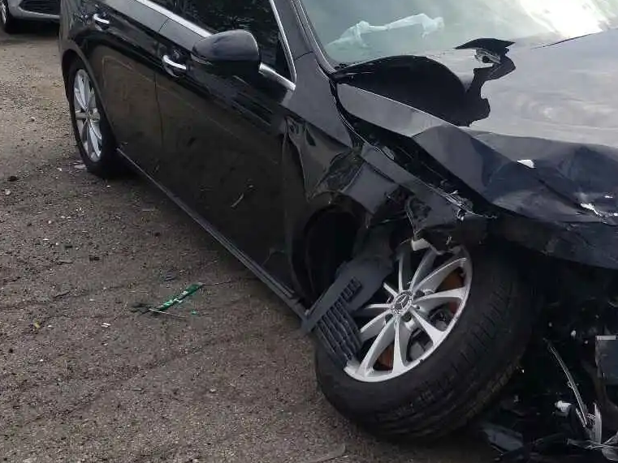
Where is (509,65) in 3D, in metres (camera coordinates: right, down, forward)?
(0.75, -0.62, 3.70)

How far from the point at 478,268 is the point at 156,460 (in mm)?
1282

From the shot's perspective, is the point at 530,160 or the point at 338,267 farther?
the point at 338,267

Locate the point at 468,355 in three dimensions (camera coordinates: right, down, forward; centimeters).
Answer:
(47, 37, 299)

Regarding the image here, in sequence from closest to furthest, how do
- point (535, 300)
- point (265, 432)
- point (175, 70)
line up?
1. point (535, 300)
2. point (265, 432)
3. point (175, 70)

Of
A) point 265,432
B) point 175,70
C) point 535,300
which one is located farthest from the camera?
point 175,70

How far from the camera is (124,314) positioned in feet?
14.9

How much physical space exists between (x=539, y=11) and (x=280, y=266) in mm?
1539

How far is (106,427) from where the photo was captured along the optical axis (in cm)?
370

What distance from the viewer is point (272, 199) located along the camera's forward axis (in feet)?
13.1

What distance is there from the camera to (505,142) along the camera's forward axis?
308 centimetres

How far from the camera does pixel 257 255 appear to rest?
4243 millimetres

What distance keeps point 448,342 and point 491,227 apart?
1.22 ft

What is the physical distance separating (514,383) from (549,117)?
861 mm

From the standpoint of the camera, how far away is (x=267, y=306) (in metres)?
4.52

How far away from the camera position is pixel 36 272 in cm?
503

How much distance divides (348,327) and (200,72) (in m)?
1.61

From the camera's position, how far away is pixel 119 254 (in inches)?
204

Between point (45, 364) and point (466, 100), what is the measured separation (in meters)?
2.01

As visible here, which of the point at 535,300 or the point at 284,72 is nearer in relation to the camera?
the point at 535,300

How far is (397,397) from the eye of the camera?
3.19 meters

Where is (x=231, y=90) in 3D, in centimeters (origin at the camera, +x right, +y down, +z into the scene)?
(-32, -59, 418)

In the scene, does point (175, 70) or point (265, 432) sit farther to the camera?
point (175, 70)
